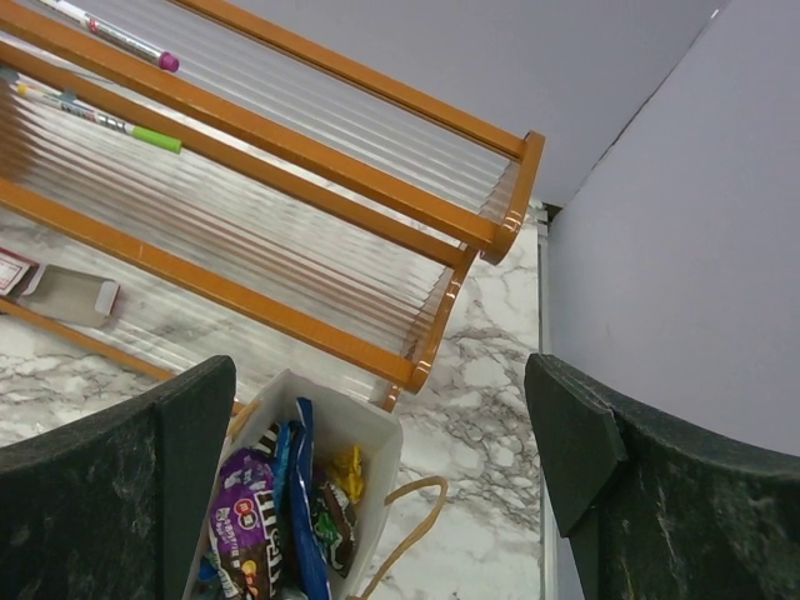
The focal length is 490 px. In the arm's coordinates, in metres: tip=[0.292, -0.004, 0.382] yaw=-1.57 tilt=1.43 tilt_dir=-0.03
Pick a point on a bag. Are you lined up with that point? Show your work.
Bag: pixel (345, 421)
Going straight down, the gripper lands at: (313, 489)
Gap right in the picture: about 0.020 m
Gap up in the picture: about 0.049 m
Picture right, in the arm's axes = (cos(yaw), sin(yaw)) = (cos(-1.57), sin(-1.57)) = (0.001, -1.000)
Picture up, in the arm's axes = (-sin(yaw), cos(yaw)) = (1.000, 0.001)
Move = gap right * picture right + gap up * picture up = 0.020 * (0.001, -1.000) + 0.049 * (1.000, 0.001) = (0.049, -0.020) m
Target = tip + move = (0.292, -0.004) + (0.049, -0.020) = (0.341, -0.024) m
Distance to move = sqrt(0.049^2 + (-0.020)^2) = 0.053 m
Lined up (within 0.02 m)? 0.053 >= 0.02, so no
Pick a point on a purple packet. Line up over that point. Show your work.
Purple packet: pixel (243, 531)
Going straight down, the gripper lands at: (313, 489)
Gap right in the picture: about -0.040 m
Gap up in the picture: about -0.025 m
Picture right, in the arm's axes = (cos(yaw), sin(yaw)) = (cos(-1.57), sin(-1.57)) = (0.001, -1.000)
Picture up, in the arm's axes = (-sin(yaw), cos(yaw)) = (1.000, 0.001)
Move = gap right * picture right + gap up * picture up = -0.040 * (0.001, -1.000) + (-0.025) * (1.000, 0.001) = (-0.025, 0.040) m
Target = tip + move = (0.292, -0.004) + (-0.025, 0.040) = (0.267, 0.036) m
Distance to move = sqrt((-0.025)^2 + 0.040^2) = 0.047 m
Lined up already (within 0.02 m)? 0.047 >= 0.02, so no
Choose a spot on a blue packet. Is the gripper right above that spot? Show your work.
Blue packet: pixel (313, 563)
Going straight down, the gripper lands at: (313, 489)
Gap right in the picture: about 0.002 m
Gap up in the picture: about -0.043 m
Picture right, in the arm's axes = (cos(yaw), sin(yaw)) = (cos(-1.57), sin(-1.57)) = (0.001, -1.000)
Picture up, in the arm's axes = (-sin(yaw), cos(yaw)) = (1.000, 0.001)
Move = gap right * picture right + gap up * picture up = 0.002 * (0.001, -1.000) + (-0.043) * (1.000, 0.001) = (-0.043, -0.002) m
Target = tip + move = (0.292, -0.004) + (-0.043, -0.002) = (0.249, -0.006) m
Distance to move = sqrt((-0.043)^2 + (-0.002)^2) = 0.043 m
Lined up (within 0.02 m)? 0.043 >= 0.02, so no
